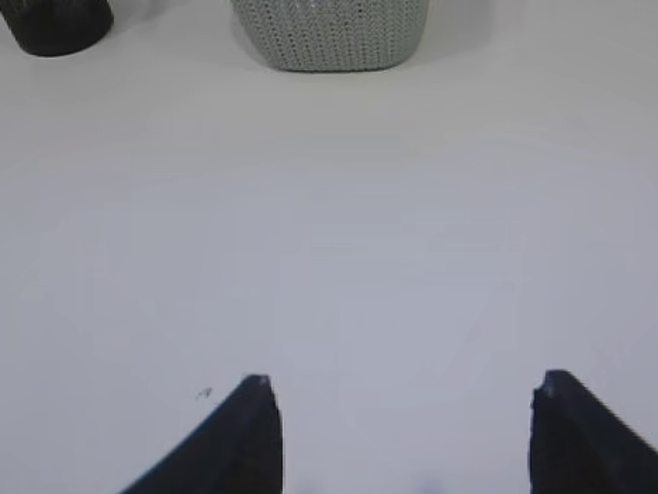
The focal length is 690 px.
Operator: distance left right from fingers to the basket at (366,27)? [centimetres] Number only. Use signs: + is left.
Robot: 1.7
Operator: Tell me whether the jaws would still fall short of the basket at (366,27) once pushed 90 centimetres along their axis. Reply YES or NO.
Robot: NO
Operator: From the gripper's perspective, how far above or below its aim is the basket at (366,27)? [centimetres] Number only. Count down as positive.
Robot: -1.2
